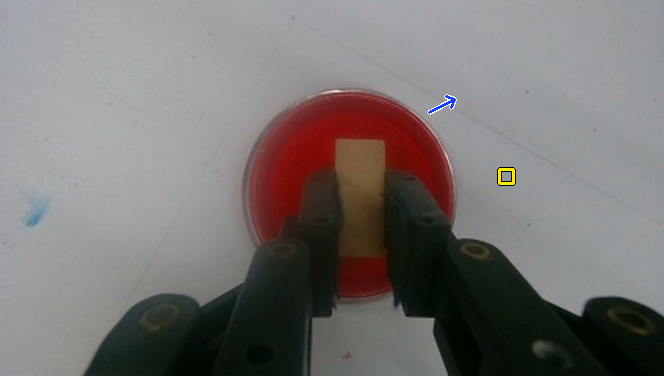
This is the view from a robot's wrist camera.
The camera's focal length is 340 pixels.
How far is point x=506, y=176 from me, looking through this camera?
5.9 inches

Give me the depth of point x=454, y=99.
5.9 inches

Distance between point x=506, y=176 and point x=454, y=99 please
1.6 inches

